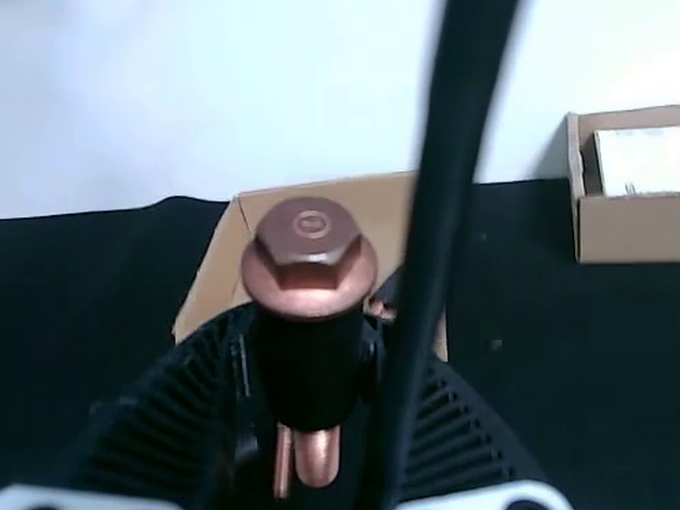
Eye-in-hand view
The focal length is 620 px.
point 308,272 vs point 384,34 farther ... Point 384,34.
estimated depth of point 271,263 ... 10 centimeters.
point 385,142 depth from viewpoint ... 47 centimeters.
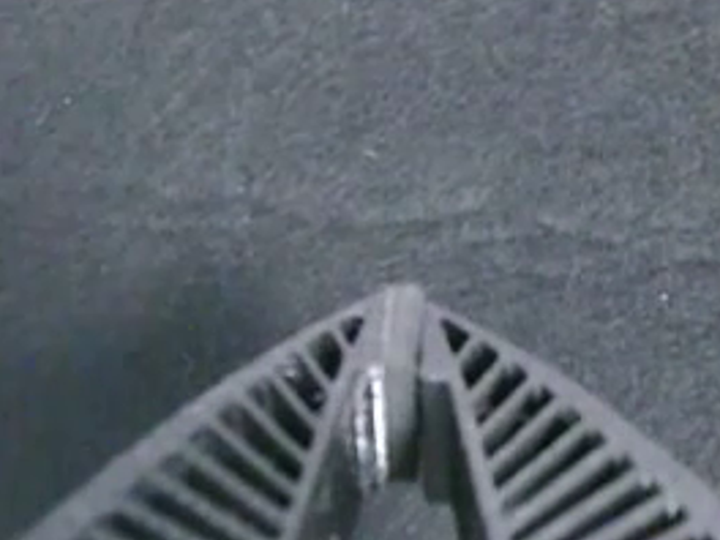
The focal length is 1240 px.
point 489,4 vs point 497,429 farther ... Point 489,4.
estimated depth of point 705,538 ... 9 centimeters.
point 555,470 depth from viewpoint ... 10 centimeters.
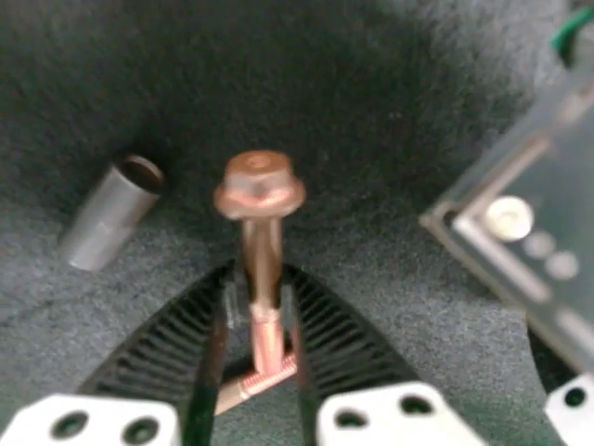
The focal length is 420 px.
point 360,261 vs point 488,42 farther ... Point 360,261.
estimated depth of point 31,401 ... 18 centimeters.
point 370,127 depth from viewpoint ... 12 centimeters.
